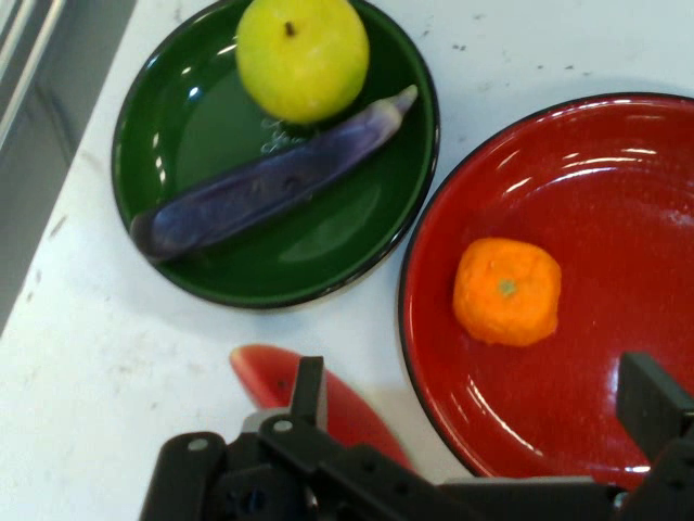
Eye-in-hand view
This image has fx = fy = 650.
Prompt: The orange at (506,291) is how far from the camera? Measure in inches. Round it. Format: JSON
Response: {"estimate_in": 14}

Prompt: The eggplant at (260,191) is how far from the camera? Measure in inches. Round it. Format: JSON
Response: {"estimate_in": 16}

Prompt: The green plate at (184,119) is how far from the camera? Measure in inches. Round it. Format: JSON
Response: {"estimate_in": 19}

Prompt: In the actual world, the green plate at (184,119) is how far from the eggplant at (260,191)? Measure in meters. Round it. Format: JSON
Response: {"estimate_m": 0.11}

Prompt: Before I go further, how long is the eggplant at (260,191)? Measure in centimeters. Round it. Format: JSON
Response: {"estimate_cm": 18}

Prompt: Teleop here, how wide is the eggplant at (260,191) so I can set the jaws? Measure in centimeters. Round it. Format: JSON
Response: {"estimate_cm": 3}

